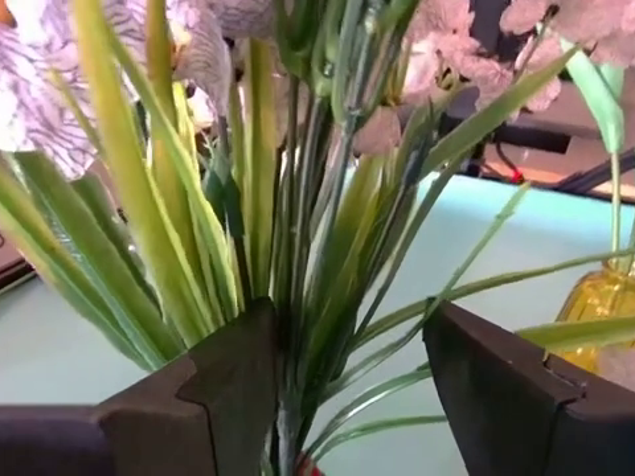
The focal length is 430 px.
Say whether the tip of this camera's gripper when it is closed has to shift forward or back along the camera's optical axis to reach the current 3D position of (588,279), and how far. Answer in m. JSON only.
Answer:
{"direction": "forward", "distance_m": 0.207}

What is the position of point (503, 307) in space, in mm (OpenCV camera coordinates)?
(185, 69, 425)

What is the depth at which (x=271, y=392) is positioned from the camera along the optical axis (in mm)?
95

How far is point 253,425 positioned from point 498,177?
64.9 centimetres

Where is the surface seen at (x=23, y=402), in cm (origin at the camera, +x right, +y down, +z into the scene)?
(-21.8, 12.2, 31.2)

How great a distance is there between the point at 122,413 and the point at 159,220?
2.18 inches

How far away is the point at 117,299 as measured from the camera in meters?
0.090

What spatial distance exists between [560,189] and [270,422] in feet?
2.051

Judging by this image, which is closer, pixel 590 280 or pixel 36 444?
pixel 36 444

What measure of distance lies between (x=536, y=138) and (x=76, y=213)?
908mm

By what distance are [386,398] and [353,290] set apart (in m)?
0.248

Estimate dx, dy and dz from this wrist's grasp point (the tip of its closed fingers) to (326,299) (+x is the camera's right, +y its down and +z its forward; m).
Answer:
(-0.007, -0.005, -0.004)

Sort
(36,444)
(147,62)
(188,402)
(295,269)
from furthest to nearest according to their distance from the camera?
(295,269), (147,62), (188,402), (36,444)

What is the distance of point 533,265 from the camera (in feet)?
1.606

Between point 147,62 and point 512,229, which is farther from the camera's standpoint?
point 512,229

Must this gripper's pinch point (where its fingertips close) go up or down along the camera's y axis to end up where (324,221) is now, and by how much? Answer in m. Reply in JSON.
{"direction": "up", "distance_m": 0.024}

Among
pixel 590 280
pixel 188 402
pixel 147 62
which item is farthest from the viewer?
pixel 590 280

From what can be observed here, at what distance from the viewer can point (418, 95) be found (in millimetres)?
100

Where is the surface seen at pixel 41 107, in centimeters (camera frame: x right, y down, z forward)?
(-4.6, -2.2, 7.1)

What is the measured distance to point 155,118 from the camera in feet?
0.266

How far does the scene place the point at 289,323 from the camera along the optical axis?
0.343 ft

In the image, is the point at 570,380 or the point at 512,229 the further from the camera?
the point at 512,229

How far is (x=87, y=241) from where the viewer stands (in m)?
0.085

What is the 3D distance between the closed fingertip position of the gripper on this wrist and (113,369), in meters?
0.303

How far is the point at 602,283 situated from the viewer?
1.000 ft

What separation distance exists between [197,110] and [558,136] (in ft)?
2.927

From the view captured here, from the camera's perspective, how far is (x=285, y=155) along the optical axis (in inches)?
3.65
